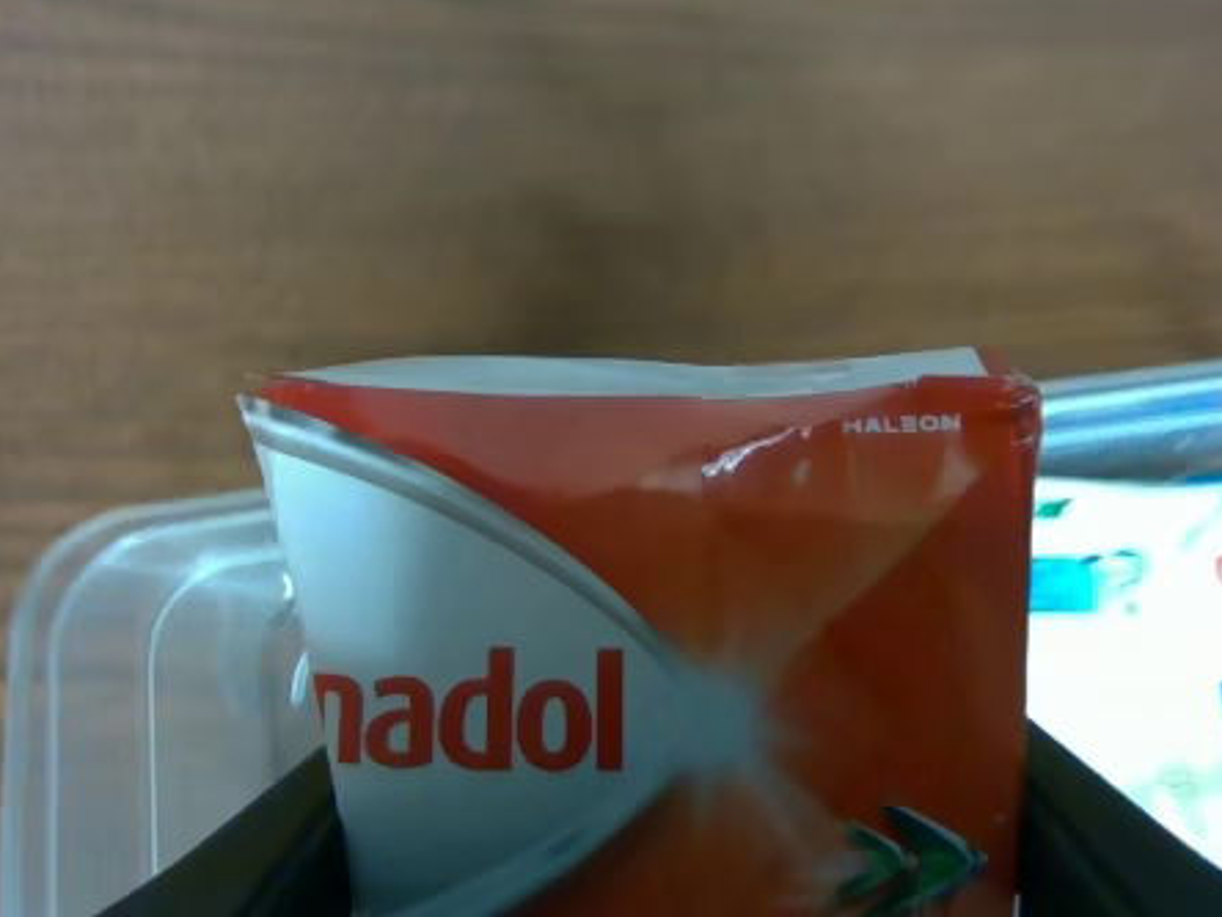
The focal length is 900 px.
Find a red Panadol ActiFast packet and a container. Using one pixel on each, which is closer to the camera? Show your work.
Red Panadol ActiFast packet: pixel (661, 574), depth: about 6.4 cm
Container: pixel (158, 709), depth: about 23.6 cm
Comparison: 6.4 < 23.6
Answer: red Panadol ActiFast packet
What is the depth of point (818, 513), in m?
0.064
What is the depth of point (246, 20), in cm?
28.8
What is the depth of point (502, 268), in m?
0.279
